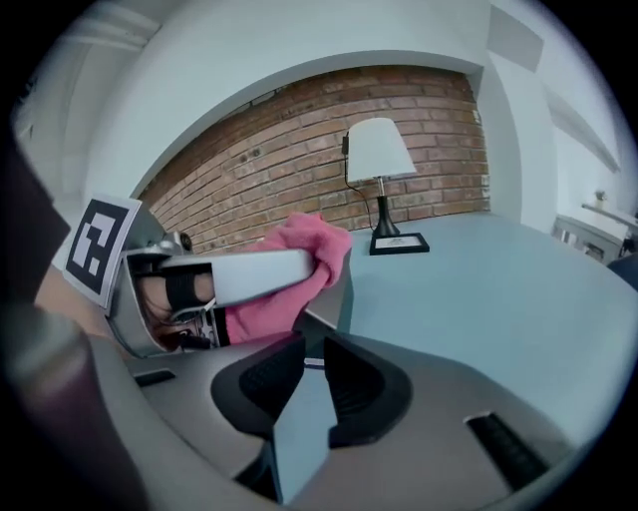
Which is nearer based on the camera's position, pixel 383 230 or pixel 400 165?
pixel 400 165

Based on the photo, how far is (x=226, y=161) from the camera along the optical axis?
58.2 centimetres

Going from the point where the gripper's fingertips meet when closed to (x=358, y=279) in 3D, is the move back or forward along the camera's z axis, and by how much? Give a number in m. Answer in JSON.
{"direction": "forward", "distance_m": 0.199}

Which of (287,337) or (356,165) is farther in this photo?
(356,165)

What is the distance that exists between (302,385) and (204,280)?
0.153 metres

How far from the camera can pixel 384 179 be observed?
0.539 metres

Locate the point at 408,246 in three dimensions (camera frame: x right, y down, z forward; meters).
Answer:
(0.233, -0.021, 0.355)

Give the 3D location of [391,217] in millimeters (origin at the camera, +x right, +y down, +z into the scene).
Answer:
(308, -157, 590)

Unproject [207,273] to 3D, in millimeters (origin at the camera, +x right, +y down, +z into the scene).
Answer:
(-65, 12, 76)

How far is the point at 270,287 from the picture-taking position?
0.296 feet

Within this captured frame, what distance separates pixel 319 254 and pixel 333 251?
0.010 metres

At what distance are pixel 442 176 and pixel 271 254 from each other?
0.749 metres

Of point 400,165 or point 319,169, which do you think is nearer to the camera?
point 400,165

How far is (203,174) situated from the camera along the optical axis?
61.8cm

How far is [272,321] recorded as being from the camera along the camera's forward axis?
9.3cm

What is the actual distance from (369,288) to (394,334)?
0.353ft

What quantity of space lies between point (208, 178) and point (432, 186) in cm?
105.2

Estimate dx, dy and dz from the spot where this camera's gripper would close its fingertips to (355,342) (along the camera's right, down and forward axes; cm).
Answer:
(3.0, 0.3, -2.2)

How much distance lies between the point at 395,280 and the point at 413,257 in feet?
0.335

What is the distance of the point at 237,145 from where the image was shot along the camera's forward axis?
54.8 centimetres

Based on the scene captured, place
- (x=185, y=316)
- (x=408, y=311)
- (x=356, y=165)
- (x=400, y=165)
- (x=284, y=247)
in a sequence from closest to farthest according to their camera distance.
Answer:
(x=185, y=316), (x=284, y=247), (x=408, y=311), (x=400, y=165), (x=356, y=165)

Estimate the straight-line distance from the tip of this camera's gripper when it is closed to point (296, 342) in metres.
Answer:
0.018

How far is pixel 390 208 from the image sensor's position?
57.7 centimetres

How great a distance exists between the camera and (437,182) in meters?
0.498

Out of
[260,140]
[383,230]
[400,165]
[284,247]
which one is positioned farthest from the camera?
[260,140]

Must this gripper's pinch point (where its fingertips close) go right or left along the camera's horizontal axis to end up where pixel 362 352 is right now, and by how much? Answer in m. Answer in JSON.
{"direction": "right", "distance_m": 0.031}

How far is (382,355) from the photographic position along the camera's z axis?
0.220ft
